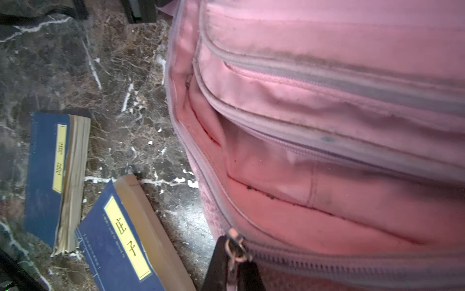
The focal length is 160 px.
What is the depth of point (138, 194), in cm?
20.2
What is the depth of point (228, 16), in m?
0.12
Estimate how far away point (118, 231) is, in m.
0.20
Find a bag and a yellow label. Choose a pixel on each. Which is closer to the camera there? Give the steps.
Bag: pixel (264, 62), depth ≈ 9.9 cm
Yellow label: pixel (112, 209), depth ≈ 19.7 cm
Comparison: 9.9 < 19.7
Closer to the camera: bag
